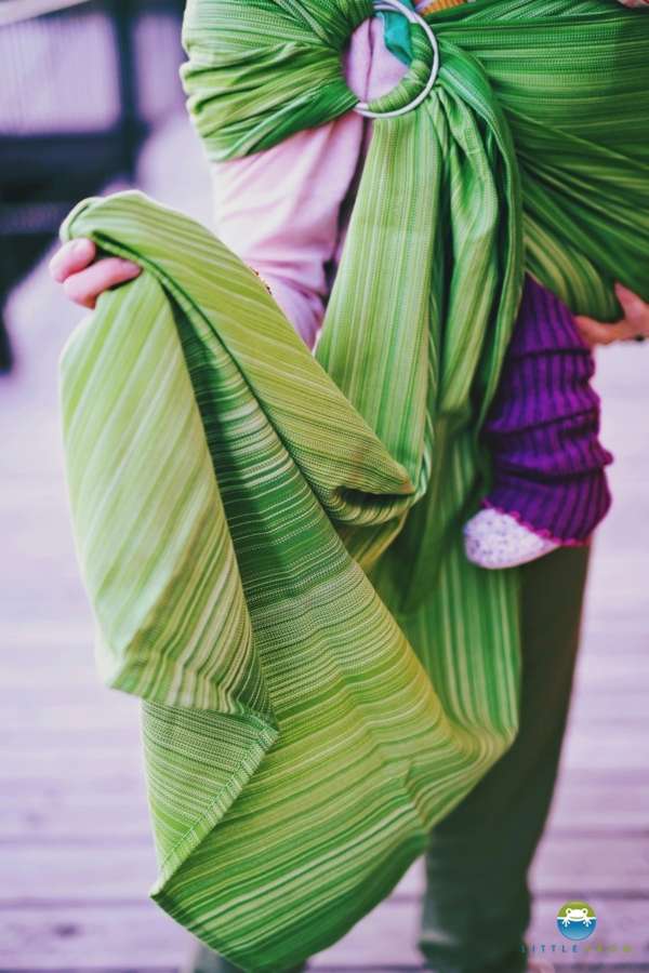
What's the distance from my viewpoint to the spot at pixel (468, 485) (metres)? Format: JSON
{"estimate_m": 1.363}
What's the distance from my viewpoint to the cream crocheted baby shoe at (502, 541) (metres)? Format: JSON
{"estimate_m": 1.344}
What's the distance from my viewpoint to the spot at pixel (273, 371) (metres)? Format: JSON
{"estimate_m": 1.162}
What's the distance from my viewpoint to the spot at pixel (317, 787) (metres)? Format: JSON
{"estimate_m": 1.281}
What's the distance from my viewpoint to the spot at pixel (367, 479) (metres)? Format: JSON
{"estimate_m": 1.233}
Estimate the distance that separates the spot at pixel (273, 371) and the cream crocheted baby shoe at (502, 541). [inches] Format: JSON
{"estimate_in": 11.2}
